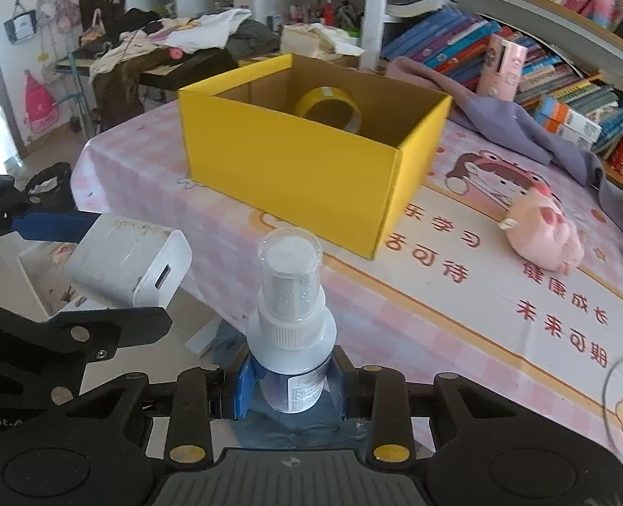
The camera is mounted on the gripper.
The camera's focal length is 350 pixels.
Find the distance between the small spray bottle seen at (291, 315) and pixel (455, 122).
66.5 cm
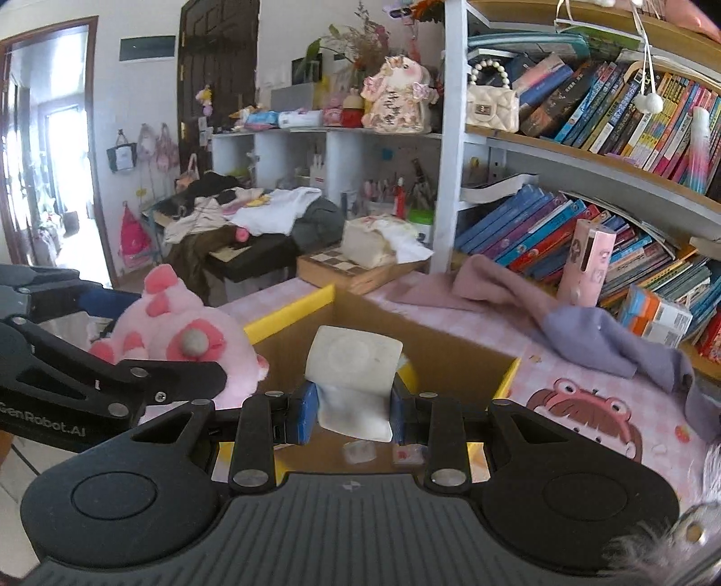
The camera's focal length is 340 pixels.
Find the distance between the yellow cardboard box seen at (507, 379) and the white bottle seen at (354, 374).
20.2 cm
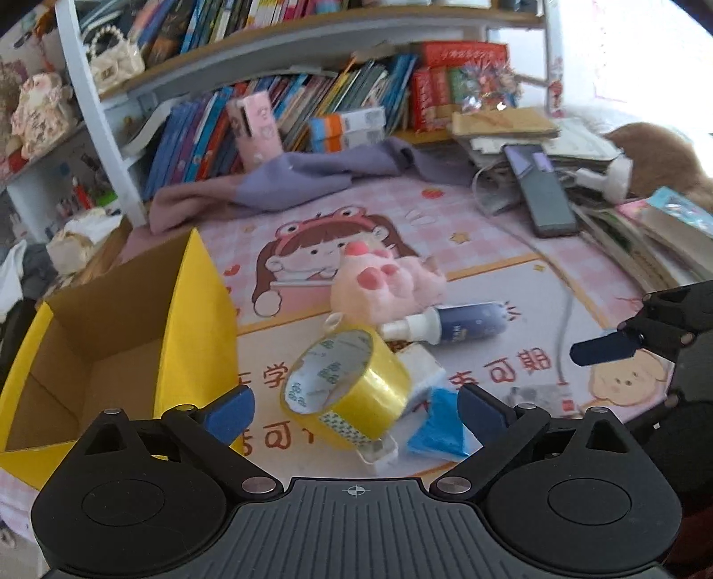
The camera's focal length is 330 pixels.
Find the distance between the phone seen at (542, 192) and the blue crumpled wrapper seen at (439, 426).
36.6 cm
